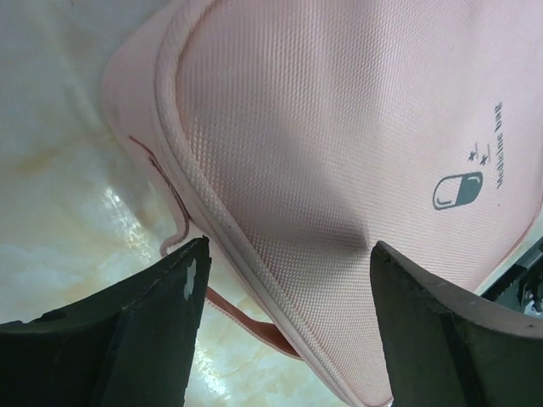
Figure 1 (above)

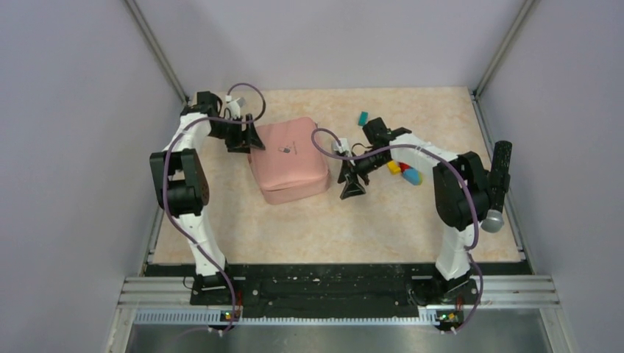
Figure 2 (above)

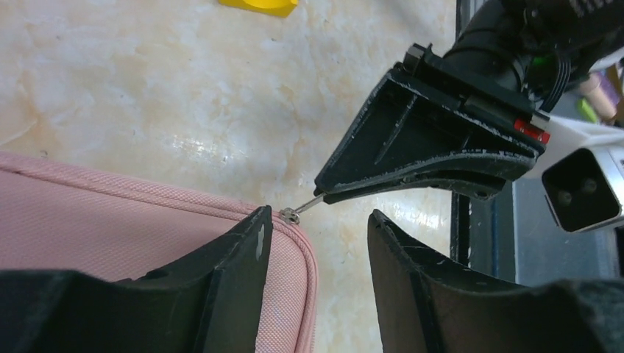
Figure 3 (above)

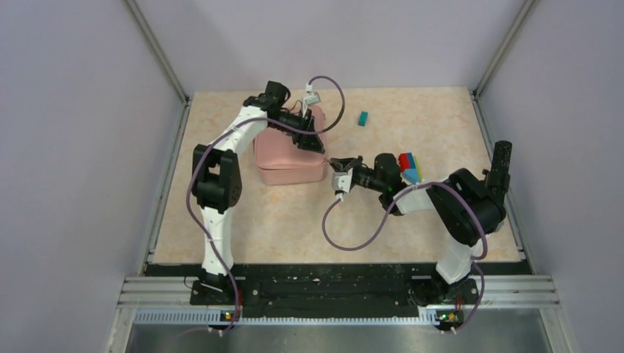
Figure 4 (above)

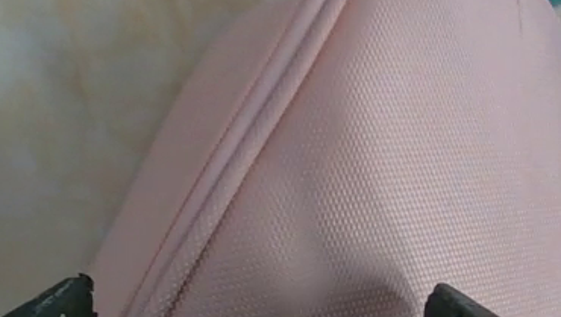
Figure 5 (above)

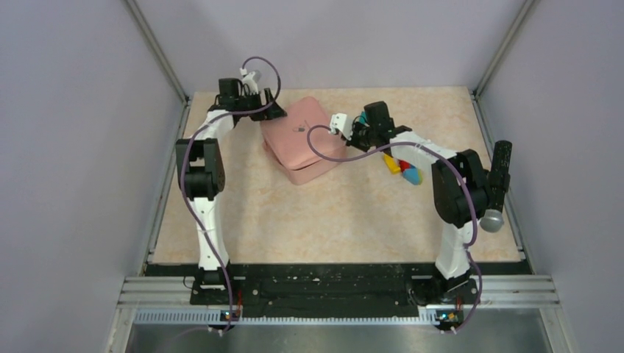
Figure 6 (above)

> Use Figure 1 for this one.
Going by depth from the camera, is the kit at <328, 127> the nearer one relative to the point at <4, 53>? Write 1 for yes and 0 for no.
1
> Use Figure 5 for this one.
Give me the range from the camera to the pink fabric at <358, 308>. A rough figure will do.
0.14 m.
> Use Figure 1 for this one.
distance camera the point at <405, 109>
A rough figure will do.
0.14 m.
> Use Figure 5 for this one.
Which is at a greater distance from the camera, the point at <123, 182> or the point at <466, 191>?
The point at <123, 182>.
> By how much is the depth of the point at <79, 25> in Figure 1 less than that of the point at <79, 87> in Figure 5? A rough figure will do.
0.06 m.
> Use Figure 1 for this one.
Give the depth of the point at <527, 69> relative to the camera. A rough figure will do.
0.18 m.
